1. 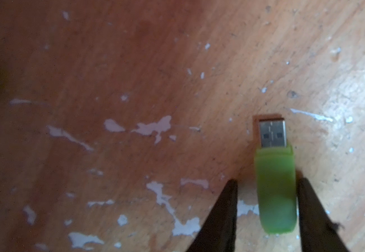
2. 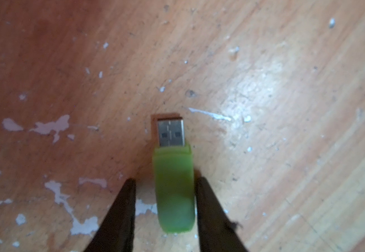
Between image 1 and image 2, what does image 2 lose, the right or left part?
left
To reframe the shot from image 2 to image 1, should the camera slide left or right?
left
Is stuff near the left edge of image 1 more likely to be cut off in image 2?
yes
